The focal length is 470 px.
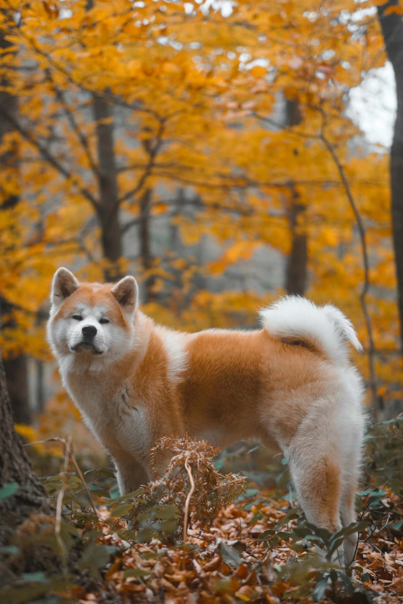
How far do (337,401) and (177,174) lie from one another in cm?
607

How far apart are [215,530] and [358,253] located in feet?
39.2

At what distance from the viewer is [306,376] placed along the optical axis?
3.14 m

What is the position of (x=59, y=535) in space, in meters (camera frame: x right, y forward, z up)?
(-0.52, 1.73, -0.86)

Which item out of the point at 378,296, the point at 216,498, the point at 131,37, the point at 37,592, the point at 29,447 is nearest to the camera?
the point at 37,592

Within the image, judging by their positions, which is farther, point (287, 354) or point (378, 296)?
point (378, 296)

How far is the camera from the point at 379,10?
14.6 feet

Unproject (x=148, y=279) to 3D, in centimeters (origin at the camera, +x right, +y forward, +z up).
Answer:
(-139, 1237, 59)

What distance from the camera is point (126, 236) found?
21750 mm

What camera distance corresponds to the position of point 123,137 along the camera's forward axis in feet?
46.7

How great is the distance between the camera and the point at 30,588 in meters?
1.56

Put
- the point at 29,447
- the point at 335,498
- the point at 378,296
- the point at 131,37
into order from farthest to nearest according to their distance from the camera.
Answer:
1. the point at 378,296
2. the point at 29,447
3. the point at 131,37
4. the point at 335,498

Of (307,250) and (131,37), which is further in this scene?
(307,250)

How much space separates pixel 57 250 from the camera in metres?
8.30

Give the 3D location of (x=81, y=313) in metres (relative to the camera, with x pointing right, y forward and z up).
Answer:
(-0.87, 3.42, -0.09)

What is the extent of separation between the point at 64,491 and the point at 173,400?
4.46 feet

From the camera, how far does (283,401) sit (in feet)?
10.2

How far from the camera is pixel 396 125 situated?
15.6ft

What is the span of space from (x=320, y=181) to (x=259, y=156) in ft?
3.38

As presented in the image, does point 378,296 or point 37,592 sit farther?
point 378,296

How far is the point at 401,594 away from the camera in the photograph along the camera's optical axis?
93.0 inches

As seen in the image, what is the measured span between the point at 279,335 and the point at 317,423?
0.69m

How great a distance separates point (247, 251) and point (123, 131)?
172 inches
